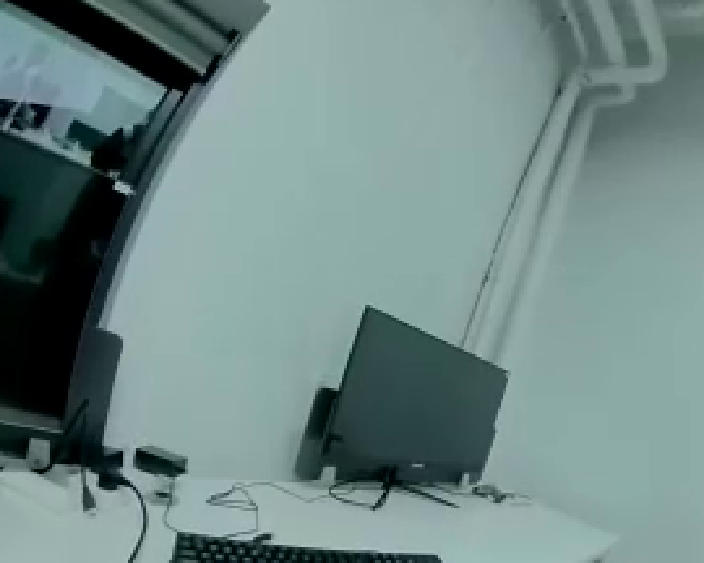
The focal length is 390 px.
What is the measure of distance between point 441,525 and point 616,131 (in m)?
1.96

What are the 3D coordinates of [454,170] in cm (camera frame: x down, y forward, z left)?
(-39.9, 140.6, -33.5)

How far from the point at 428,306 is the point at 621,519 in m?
1.06

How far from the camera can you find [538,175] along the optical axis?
159.2 centimetres

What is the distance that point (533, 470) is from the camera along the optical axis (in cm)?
132.8

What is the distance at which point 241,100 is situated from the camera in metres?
0.98

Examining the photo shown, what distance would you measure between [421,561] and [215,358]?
2.127ft

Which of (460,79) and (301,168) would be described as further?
(460,79)

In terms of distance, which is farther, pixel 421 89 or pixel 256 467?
pixel 421 89

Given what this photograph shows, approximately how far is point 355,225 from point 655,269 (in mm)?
1152

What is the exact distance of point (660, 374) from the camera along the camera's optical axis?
110.0 centimetres

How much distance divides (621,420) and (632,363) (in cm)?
23.3

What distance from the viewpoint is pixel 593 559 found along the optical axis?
2.538 ft

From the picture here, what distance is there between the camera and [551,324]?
1.53 meters

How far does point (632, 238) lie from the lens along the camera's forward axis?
140.8cm

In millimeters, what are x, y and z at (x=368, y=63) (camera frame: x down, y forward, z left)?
(-622, 1174, -12)

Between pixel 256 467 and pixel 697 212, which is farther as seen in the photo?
pixel 697 212

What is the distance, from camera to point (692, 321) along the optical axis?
108.4 centimetres

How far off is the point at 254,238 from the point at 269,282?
0.364 feet

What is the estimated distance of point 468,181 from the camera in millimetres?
1449

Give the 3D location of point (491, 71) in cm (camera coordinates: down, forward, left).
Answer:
(-83.5, 147.5, -46.3)
